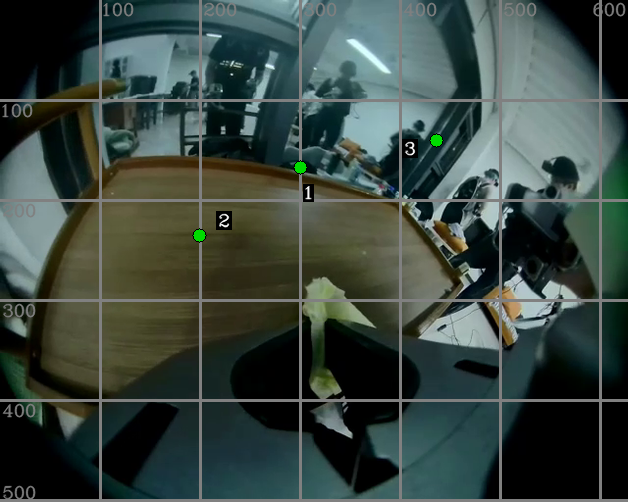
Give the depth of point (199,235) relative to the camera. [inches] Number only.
4.8
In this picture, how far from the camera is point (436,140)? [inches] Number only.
45.5
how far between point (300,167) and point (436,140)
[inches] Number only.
62.6
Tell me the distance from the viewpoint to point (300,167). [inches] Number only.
36.8
